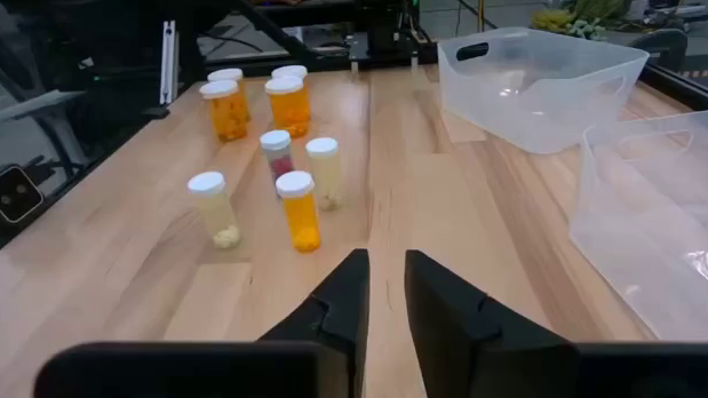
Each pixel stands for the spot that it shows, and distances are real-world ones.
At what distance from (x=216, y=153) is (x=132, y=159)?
0.350 feet

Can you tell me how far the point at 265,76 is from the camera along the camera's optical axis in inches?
27.64

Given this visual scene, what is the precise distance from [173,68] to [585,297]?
67.9 centimetres

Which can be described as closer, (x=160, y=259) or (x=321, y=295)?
(x=321, y=295)

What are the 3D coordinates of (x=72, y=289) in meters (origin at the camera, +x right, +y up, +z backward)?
(-0.216, -0.070, -0.284)

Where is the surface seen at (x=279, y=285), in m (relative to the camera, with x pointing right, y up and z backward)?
(-0.054, -0.063, -0.271)

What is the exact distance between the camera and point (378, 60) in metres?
0.662

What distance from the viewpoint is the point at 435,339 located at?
78 millimetres

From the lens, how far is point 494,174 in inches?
14.40

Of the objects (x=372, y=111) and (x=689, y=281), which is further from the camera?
(x=372, y=111)

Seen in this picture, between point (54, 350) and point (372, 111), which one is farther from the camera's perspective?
point (372, 111)

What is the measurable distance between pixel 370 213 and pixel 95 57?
2.278 ft

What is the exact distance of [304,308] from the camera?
0.070 meters

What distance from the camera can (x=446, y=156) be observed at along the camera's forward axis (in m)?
0.403

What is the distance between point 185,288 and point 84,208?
0.619ft

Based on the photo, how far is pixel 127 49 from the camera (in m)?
0.711

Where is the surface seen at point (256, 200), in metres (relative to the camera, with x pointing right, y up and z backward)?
(-0.095, -0.002, -0.363)

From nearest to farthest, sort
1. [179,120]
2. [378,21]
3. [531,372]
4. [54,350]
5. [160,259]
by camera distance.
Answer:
[531,372] < [54,350] < [160,259] < [179,120] < [378,21]

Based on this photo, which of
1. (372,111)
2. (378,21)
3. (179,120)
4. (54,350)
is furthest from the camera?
(378,21)

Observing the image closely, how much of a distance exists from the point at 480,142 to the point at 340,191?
0.609 ft

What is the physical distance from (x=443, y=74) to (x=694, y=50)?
361.6 cm

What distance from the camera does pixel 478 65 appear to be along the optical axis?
52.4 cm

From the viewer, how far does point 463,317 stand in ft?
0.216
